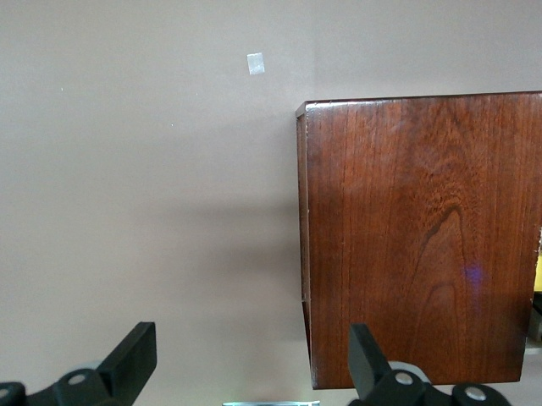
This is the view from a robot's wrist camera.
- depth to the spot at pixel (94,249): 591 mm
- measured distance the spot at pixel (389,43) to the spot at pixel (315,134): 284 mm
- the spot at pixel (315,134) depth estimate: 334 mm
- depth at the spot at pixel (17,174): 560 mm
- the spot at pixel (389,43) or the spot at pixel (345,328) in front: The spot at pixel (345,328)
